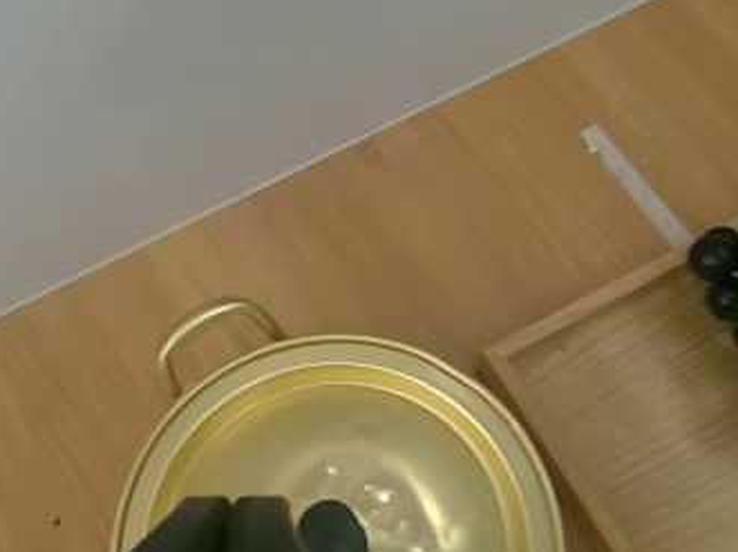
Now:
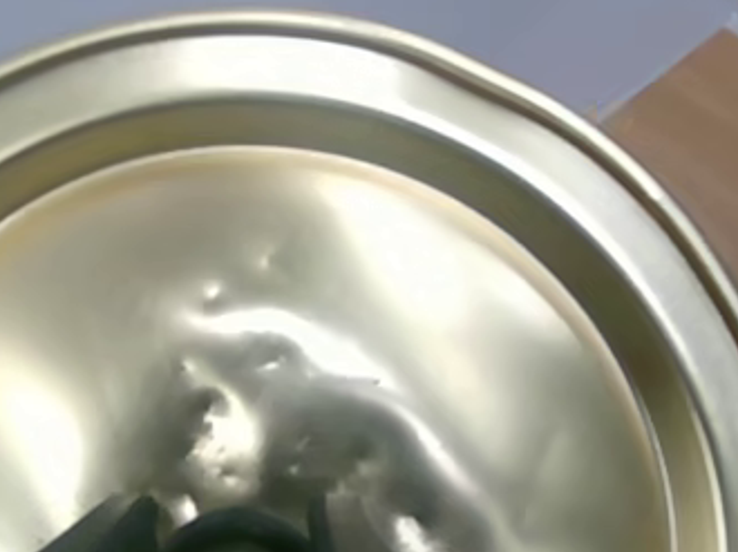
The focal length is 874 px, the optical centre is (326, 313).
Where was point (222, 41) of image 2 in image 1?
moved
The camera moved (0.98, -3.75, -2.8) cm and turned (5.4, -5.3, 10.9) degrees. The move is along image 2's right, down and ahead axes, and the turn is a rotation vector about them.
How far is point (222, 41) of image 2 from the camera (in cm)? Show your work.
In image 1: it moved, so can't triangulate
Depth ≈ 13.7 cm
